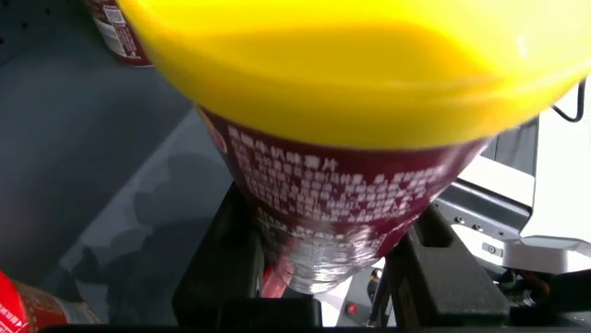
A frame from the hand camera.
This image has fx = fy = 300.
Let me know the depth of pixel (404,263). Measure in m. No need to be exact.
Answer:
Looks like 0.08 metres.
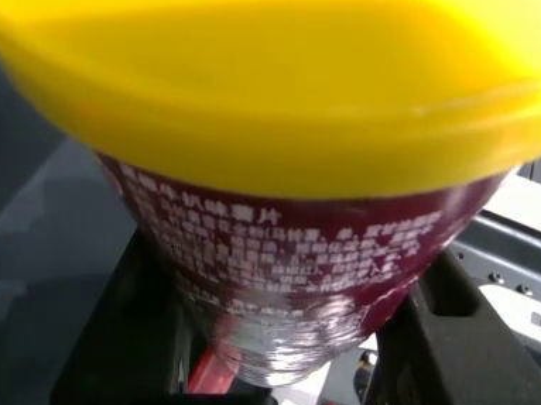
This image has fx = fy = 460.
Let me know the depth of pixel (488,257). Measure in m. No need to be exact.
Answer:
Looks like 0.44 metres.
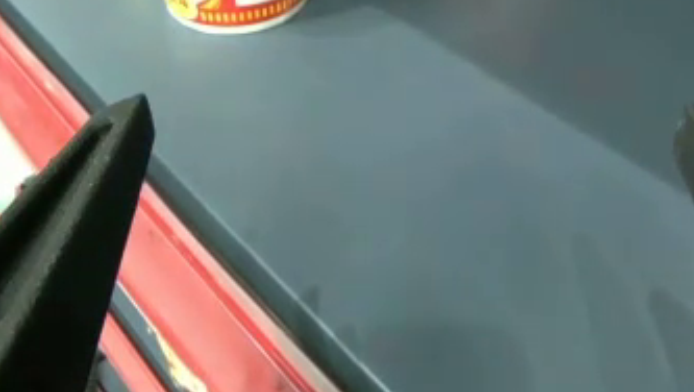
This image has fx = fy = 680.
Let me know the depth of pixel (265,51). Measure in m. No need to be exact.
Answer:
Looks like 0.25 metres.
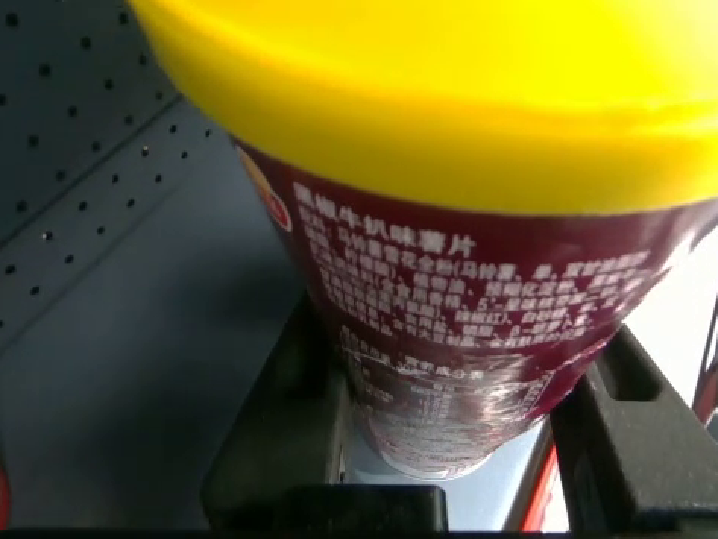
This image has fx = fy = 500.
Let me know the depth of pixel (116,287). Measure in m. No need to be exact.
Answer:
Looks like 0.31 metres.
